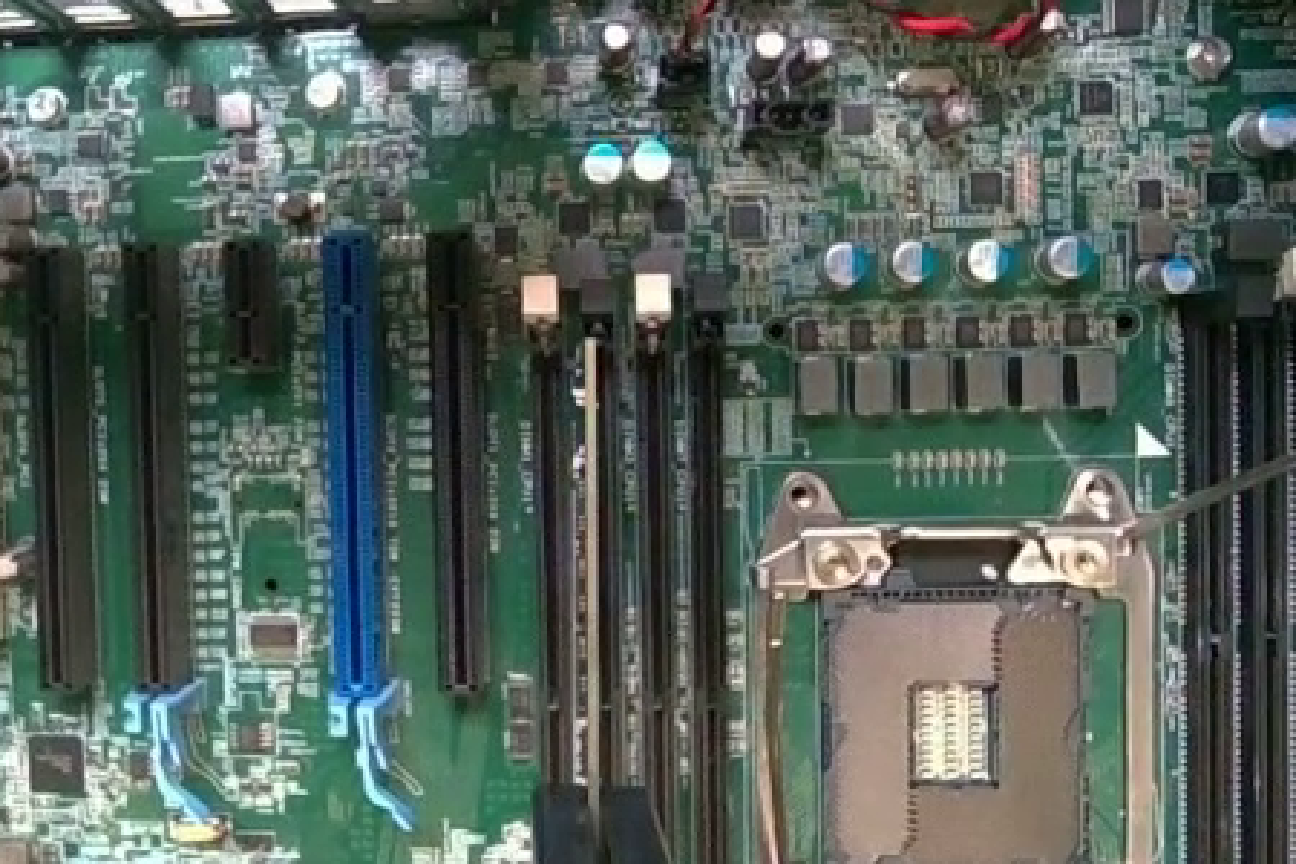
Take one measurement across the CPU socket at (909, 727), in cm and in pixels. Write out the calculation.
Real size ≈ 7.8 cm
Endpoints: (758, 729), (1161, 725)
Apparent size = √((1161 − 758)² + (729 − 725)²) = 403 px
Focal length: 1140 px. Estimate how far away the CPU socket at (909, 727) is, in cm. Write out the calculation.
Depth = focal length × real size / apparent size = 1140 × 7.8 / 403 = 22.1 cm
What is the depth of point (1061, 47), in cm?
21.7
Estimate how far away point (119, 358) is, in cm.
23.4
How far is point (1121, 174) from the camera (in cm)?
21.7
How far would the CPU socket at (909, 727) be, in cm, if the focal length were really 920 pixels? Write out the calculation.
Depth = focal length × real size / apparent size = 920 × 7.8 / 403 = 17.8 cm
